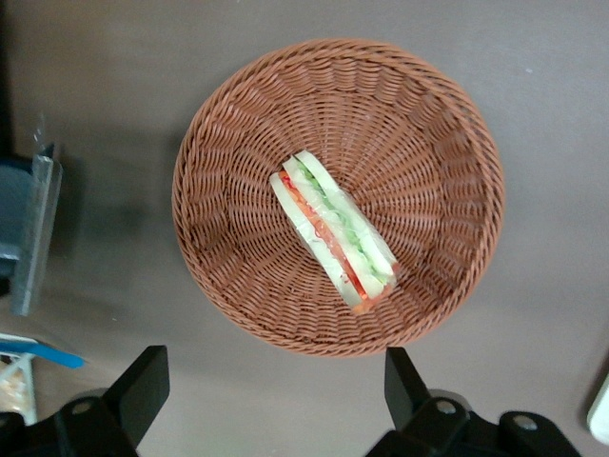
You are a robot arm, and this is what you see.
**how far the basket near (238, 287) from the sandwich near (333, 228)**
14.0 cm

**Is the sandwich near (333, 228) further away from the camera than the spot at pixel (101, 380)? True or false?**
False

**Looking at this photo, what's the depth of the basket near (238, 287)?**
38.1 cm

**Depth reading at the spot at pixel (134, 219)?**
40.2 cm

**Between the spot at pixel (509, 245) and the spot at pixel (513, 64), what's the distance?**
17.3 cm

